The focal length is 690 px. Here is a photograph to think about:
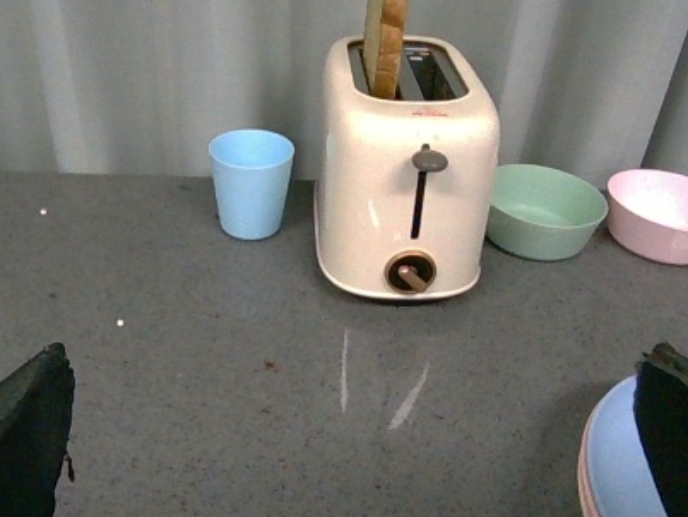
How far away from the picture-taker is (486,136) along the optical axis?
0.490 metres

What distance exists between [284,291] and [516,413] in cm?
20.6

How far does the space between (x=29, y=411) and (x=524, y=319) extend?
20.64 inches

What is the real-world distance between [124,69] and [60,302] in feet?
0.886

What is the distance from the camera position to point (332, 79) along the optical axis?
53.5 cm

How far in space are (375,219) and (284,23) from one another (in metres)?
0.277

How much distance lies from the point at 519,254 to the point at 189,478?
1.223 feet

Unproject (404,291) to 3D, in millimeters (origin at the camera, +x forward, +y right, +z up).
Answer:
(543, 47, -26)

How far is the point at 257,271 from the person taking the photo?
599 millimetres

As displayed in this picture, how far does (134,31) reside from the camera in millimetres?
662

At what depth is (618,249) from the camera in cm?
67.4

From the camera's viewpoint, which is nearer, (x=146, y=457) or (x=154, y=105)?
(x=146, y=457)

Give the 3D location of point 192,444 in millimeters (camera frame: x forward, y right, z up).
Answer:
(434, -97, -118)

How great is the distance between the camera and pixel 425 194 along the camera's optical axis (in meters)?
0.498

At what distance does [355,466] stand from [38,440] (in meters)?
0.364

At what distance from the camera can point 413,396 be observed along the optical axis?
1.597 feet

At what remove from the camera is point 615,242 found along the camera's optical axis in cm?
68.2

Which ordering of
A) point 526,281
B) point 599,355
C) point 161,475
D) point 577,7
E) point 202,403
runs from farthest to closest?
1. point 577,7
2. point 526,281
3. point 599,355
4. point 202,403
5. point 161,475

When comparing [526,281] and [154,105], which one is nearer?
[526,281]

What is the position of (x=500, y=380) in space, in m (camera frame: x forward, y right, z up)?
(0.508, 0.112, -0.088)

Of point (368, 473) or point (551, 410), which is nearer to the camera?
point (368, 473)

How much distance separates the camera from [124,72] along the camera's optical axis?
683 millimetres

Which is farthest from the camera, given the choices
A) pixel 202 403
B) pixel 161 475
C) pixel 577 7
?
pixel 577 7
